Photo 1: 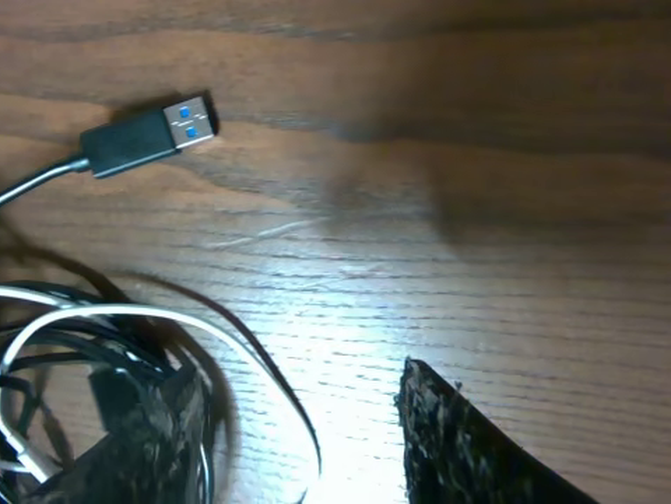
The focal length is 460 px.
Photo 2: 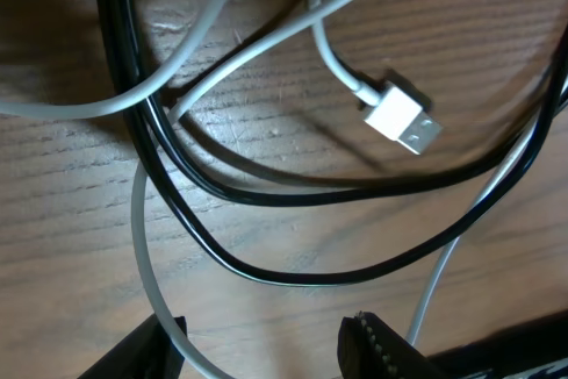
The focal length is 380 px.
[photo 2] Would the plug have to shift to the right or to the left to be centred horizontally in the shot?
left
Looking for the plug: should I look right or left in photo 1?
left
